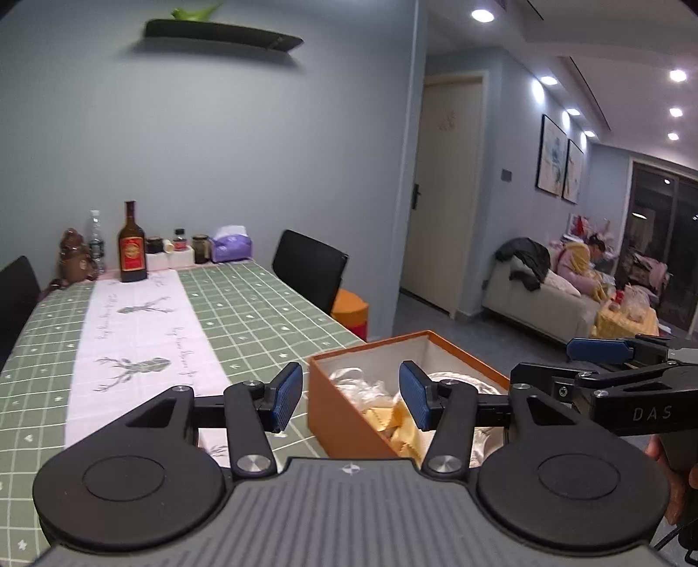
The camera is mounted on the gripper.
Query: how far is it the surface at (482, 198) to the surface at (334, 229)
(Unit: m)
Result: 1.48
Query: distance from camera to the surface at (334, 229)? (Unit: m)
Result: 1.46
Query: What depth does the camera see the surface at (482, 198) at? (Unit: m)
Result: 2.34
